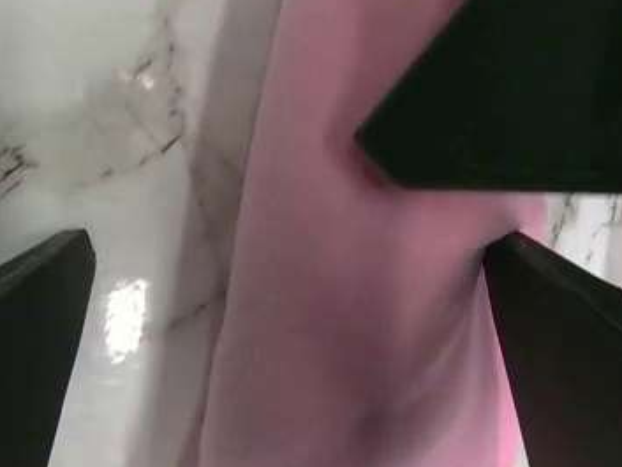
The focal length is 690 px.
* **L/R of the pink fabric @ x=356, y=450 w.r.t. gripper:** right
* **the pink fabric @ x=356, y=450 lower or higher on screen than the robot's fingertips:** lower
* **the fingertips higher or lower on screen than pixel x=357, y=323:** higher
